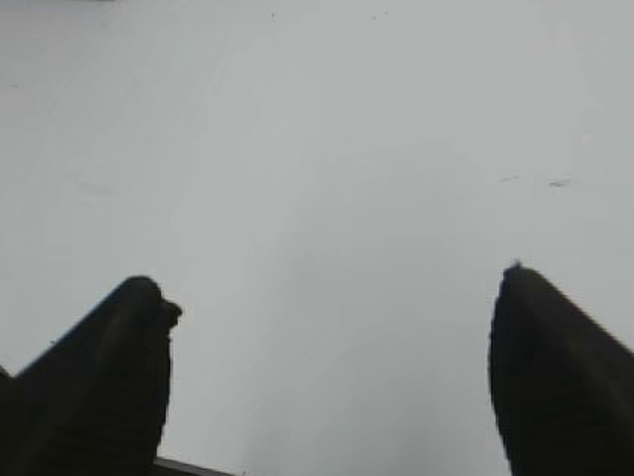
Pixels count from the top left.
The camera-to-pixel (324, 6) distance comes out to 43.4 centimeters.
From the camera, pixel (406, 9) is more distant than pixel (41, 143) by 6.0 centimeters.
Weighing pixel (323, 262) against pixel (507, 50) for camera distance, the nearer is pixel (323, 262).
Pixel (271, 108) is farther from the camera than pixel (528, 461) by 29.2 centimeters.
